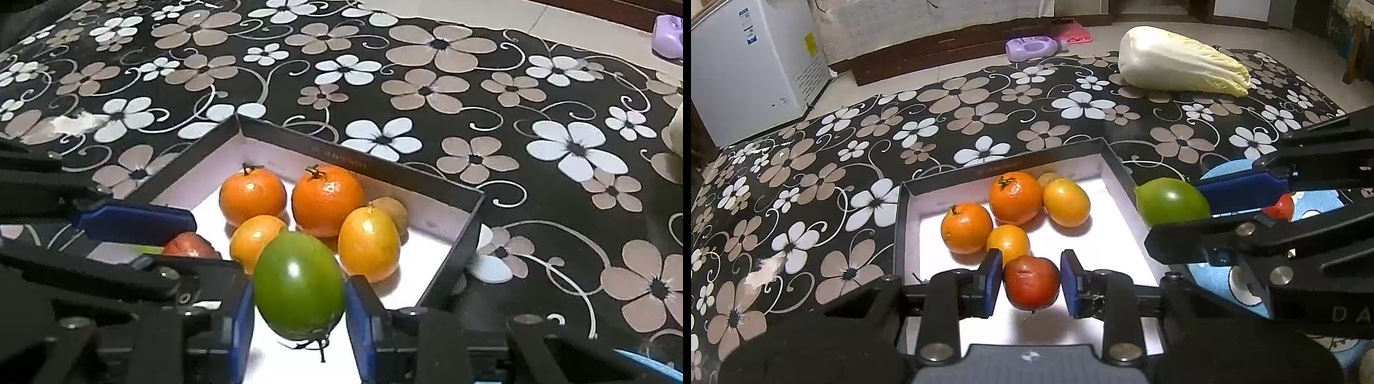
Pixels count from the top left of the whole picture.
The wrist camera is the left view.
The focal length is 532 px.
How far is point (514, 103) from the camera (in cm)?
39.8
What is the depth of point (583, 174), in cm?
32.2
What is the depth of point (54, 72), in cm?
54.6
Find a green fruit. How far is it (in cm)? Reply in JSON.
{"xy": [298, 284], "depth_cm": 14.0}
